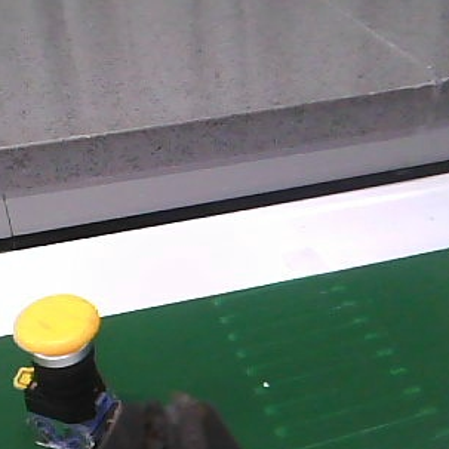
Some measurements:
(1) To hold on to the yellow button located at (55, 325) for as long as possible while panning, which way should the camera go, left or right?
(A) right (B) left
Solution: B
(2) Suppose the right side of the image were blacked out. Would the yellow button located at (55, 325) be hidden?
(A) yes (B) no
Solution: B
